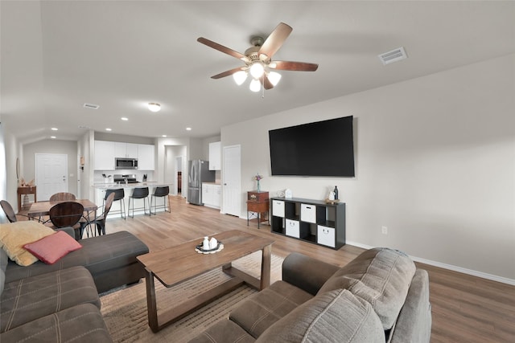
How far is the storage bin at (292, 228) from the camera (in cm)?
416.4
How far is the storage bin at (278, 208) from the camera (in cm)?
438.3
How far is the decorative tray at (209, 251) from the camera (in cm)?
209.0
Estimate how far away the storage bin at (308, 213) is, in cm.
391.0
